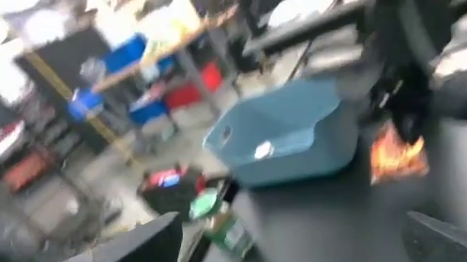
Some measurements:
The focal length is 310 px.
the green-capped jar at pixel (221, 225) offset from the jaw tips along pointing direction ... 0.28 m
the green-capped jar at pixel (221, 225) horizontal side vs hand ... left
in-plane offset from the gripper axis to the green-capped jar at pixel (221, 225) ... 0.07 m to the left / 0.17 m down
